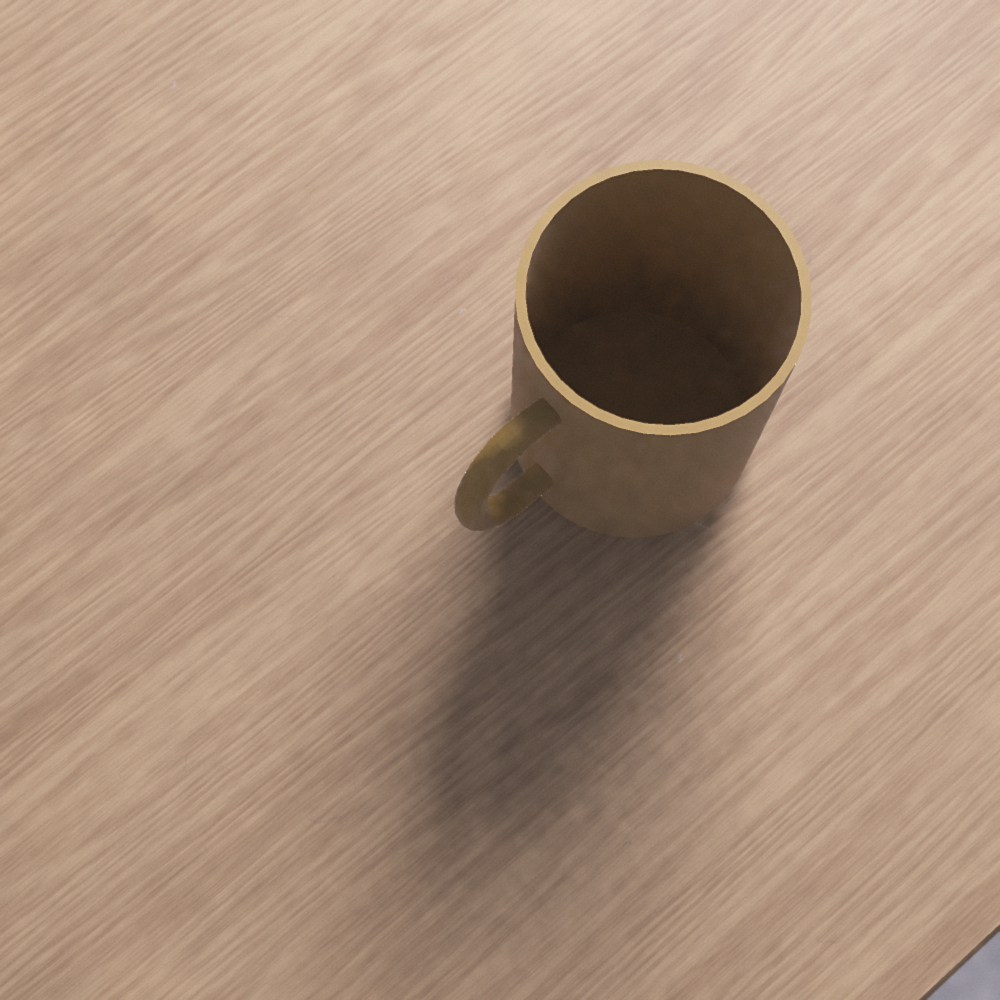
The surface at (983, 675) — depth (centimetres)? Number only.
57.2
What depth would a depth sensor at the camera report for the mug at pixel (646, 343) (centimetres)? Number only.
60.0
Find the distance between the surface at (316, 750) and the camera. Give it in centimetres. Number only.
56.3
What's farther from the viewpoint: the surface at (714, 161) or the surface at (636, 179)?
surface at (714, 161)
